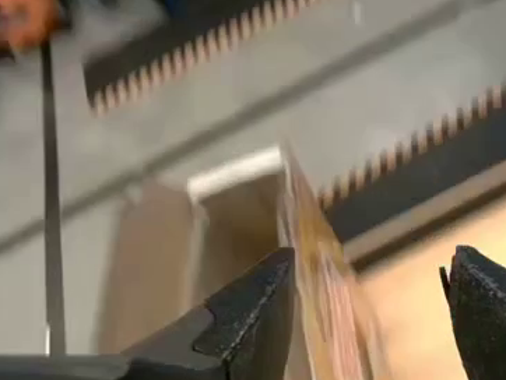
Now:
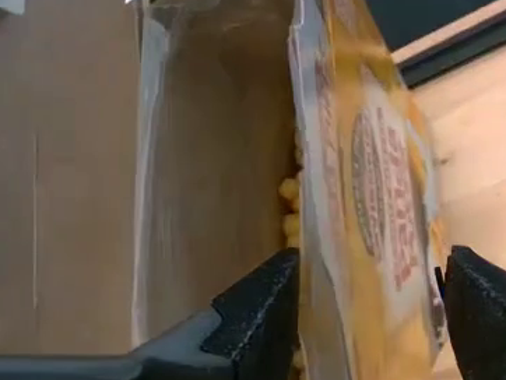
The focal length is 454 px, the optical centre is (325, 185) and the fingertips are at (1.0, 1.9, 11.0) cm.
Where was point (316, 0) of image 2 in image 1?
[294, 194]
